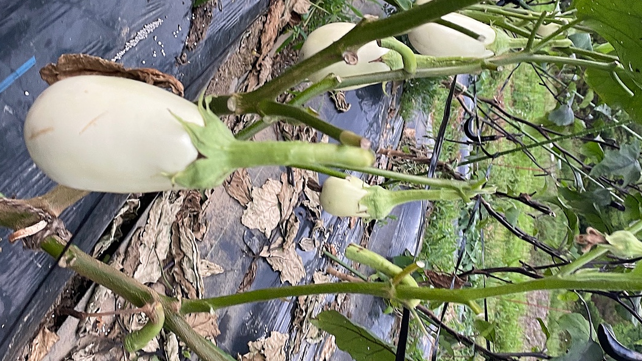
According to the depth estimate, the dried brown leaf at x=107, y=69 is 378 mm from the camera.
